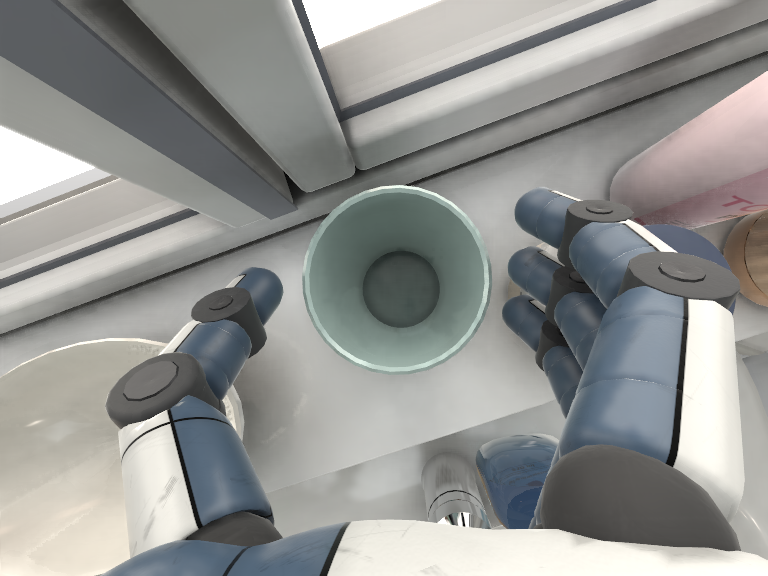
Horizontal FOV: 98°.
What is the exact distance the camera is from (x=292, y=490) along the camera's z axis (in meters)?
0.321

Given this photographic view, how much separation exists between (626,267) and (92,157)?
15.5 centimetres

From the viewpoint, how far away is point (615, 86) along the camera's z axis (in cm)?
19.8

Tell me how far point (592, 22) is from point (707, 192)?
97mm

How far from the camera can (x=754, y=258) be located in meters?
0.199

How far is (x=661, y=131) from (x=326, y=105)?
236 millimetres

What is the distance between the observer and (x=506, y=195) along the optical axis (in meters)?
0.235

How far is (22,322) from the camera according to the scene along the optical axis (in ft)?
0.810

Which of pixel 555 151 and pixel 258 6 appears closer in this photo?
pixel 258 6

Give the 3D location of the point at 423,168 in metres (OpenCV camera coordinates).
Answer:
(0.026, -0.078, 0.220)

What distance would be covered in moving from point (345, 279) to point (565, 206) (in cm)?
12.5

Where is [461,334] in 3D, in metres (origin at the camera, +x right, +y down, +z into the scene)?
(0.032, 0.019, 0.139)

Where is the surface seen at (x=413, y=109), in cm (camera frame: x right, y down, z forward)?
(1.4, -8.8, 16.5)

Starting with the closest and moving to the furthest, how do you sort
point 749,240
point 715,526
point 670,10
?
1. point 715,526
2. point 670,10
3. point 749,240

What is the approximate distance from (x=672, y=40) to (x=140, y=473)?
0.275 m

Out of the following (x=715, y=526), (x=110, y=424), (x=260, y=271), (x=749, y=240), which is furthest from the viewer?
(x=110, y=424)

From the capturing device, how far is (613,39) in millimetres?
159

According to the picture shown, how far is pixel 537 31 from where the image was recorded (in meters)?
0.162

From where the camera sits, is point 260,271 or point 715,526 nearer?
point 715,526

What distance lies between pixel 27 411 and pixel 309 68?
26.3 cm

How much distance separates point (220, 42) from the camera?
0.089m

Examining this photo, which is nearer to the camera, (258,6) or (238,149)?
(258,6)

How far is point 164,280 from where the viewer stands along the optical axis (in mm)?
250
